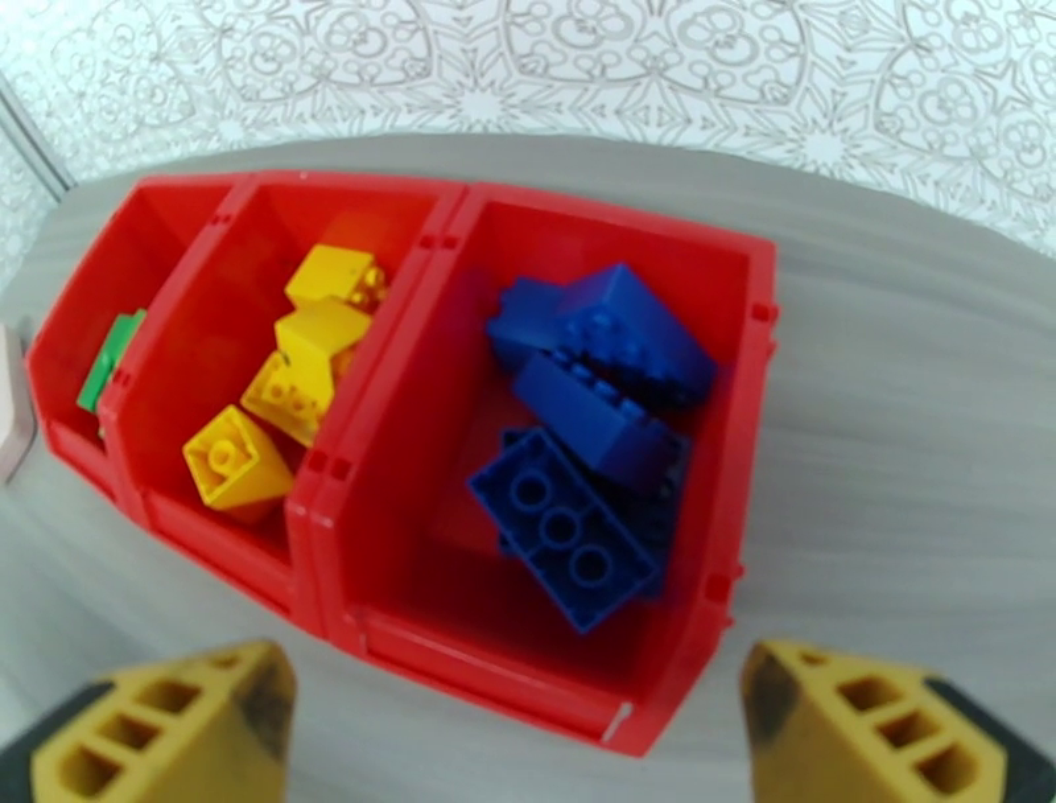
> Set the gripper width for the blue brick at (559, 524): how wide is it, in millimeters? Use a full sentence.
From the image, the width of the blue brick at (559, 524) is estimated at 32 mm.
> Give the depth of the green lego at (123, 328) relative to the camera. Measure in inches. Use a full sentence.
The green lego at (123, 328) has a depth from the camera of 10.5 in.
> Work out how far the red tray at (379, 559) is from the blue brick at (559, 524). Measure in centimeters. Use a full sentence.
In the real scene, the red tray at (379, 559) and the blue brick at (559, 524) are separated by 6.4 cm, point to point.
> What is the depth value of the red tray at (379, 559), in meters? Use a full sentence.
The red tray at (379, 559) appears at a camera distance of 0.183 m.
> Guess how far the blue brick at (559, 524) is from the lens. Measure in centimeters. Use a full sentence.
From where the picture was taken, the blue brick at (559, 524) is about 18.2 cm away.
